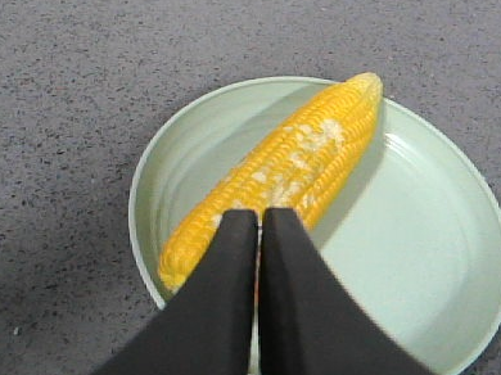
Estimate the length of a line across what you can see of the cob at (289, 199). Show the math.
Physical size ≈ 4.8 cm
Opposite edges: (247, 155), (313, 224)
Size in pixels = √((313 − 247)² + (224 − 155)²) = 95 px
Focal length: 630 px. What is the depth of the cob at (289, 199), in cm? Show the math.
Distance = focal length × physical size ÷ size in pixels = 630 × 4.8 ÷ 95 = 31.8 cm
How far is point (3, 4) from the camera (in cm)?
45.3
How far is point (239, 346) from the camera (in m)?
0.08
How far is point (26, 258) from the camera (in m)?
0.32
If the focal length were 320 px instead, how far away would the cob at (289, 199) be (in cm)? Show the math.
Distance = focal length × physical size ÷ size in pixels = 320 × 4.8 ÷ 95 = 16.2 cm
